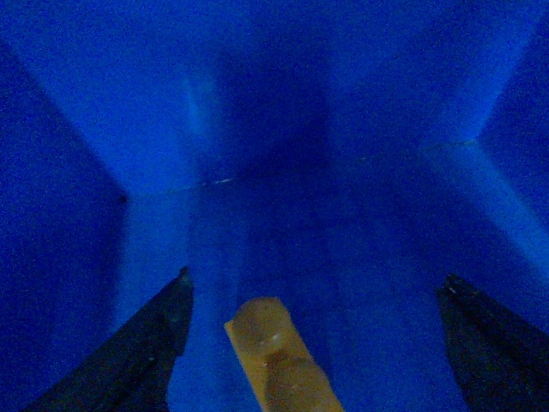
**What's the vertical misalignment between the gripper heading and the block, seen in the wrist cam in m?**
0.062 metres down

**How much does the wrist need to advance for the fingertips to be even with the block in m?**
0.022 metres

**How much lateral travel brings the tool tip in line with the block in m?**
0.010 metres to the left

